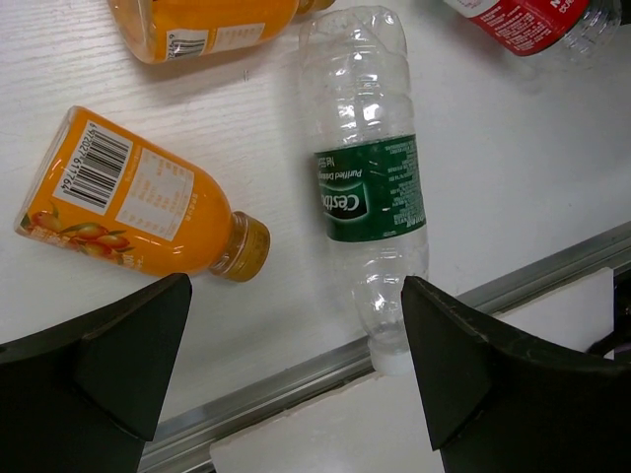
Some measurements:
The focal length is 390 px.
### How far is the green-label bottle at (x=370, y=187) from where the picture was taken? No need to be exact.
That's 22 cm.

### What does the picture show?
It shows several drink bottles lying on a pale surface, seen from above between two black gripper fingers.

### If I'm looking through this camera, how far away is the orange bottle at (x=138, y=197)? No need to be exact.
It's roughly 17 cm from the lens.

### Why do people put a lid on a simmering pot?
A lid keeps heat and steam in, so the food cooks with less energy and dries out less.

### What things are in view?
Two orange drink bottles, a clear bottle with a green label, part of a bottle with a red label, and two black gripper fingers are in view.

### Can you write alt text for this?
Drink bottles with orange, green and red coloring lie on a pale surface beneath a black two-fingered gripper.

